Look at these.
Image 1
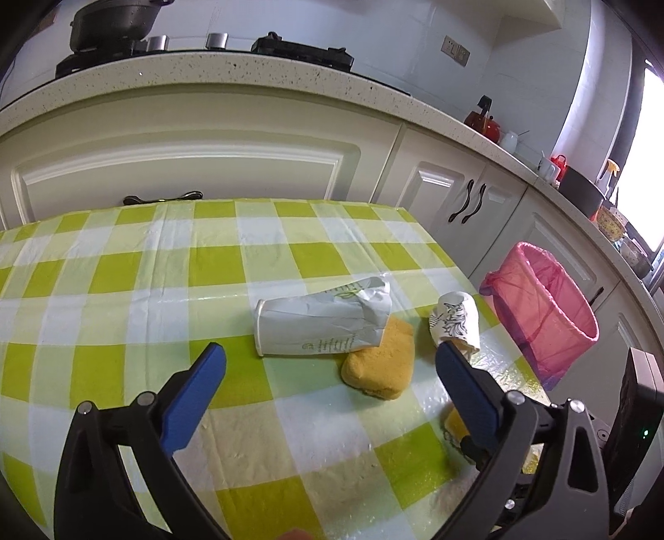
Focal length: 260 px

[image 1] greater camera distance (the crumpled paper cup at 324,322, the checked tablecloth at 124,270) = the checked tablecloth
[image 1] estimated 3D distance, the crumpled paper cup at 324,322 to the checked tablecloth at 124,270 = 21.0 centimeters
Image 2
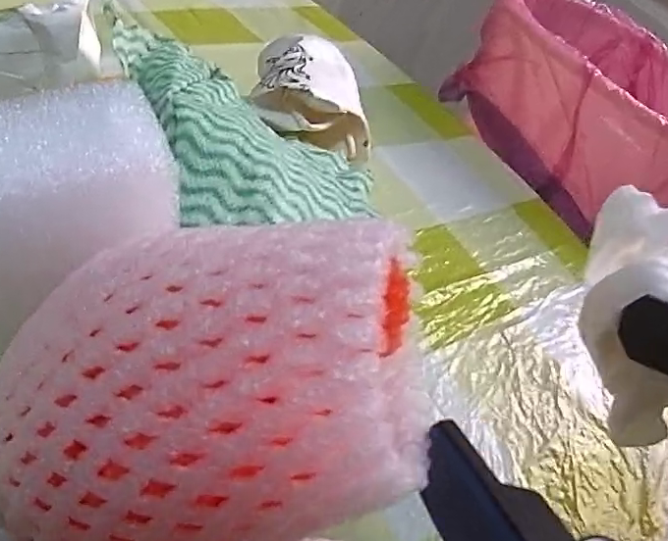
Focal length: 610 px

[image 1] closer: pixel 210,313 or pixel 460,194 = pixel 210,313
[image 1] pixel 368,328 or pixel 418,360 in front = pixel 368,328
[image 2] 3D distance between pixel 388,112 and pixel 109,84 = 21.3 centimeters
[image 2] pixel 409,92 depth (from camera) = 38.2 centimeters
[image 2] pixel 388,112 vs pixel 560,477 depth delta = 14.1 centimeters
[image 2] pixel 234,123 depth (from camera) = 18.7 centimeters
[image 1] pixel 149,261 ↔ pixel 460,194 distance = 63.4 centimeters
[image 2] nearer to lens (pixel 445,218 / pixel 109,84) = pixel 109,84
